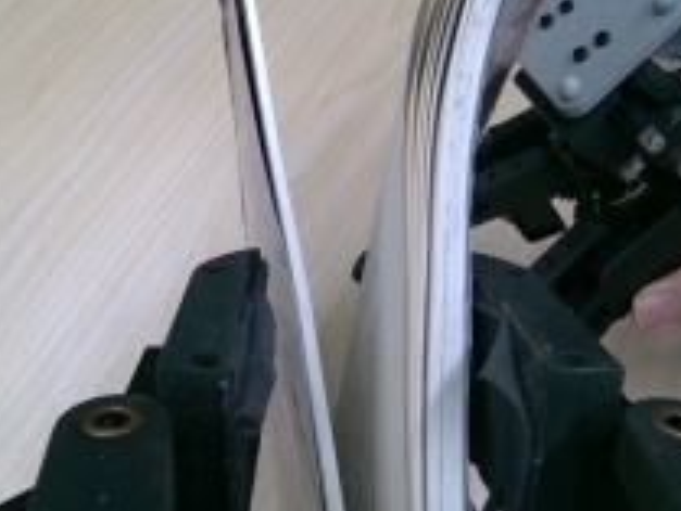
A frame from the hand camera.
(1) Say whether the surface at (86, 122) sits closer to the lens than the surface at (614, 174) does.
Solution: no
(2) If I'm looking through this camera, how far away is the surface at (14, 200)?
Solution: I'd estimate 0.388 m.
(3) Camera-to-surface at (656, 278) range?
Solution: Roughly 0.243 m.
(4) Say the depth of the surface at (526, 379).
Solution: I'd estimate 0.083 m.
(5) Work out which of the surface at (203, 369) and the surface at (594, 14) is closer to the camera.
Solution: Should be the surface at (203, 369).
